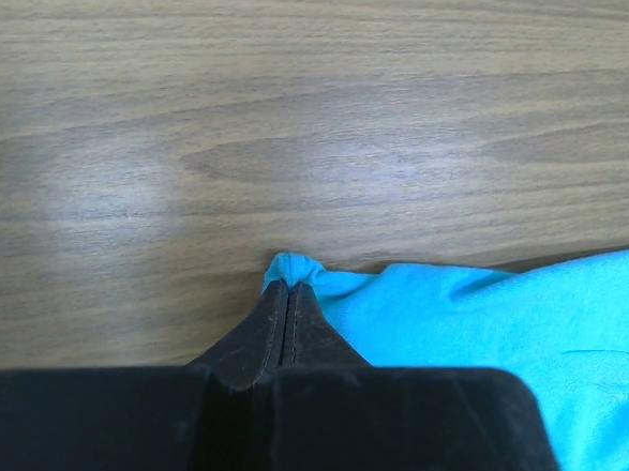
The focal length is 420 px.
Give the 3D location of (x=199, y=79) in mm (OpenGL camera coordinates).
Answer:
(-38, 51, -137)

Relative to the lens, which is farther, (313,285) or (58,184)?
(313,285)

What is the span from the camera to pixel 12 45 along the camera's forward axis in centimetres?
12.2

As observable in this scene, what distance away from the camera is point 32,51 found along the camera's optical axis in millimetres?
124

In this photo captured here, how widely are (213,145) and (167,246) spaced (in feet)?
0.125

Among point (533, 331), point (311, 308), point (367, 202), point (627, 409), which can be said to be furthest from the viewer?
point (627, 409)

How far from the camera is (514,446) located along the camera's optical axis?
30mm

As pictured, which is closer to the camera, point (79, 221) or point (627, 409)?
point (79, 221)

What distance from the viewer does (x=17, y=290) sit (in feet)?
0.437

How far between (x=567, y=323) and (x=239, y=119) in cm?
16.6

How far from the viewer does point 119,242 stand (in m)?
0.139

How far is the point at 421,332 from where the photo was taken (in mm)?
168

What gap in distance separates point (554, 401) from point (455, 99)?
14.8 cm

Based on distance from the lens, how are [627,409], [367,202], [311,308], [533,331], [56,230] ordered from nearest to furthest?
[311,308] < [56,230] < [367,202] < [533,331] < [627,409]

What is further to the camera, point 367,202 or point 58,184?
point 367,202

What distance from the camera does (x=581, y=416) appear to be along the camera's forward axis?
199 millimetres

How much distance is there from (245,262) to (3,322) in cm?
8.1

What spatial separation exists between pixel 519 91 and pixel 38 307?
19.3 centimetres

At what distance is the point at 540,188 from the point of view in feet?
0.581

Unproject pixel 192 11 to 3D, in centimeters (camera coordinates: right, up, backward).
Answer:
(-3.9, 7.1, -13.3)

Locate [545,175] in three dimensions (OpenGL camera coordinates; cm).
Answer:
(9.7, 2.5, -17.7)

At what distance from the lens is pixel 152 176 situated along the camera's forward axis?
13.8 cm

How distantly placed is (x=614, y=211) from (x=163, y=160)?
19.3 centimetres
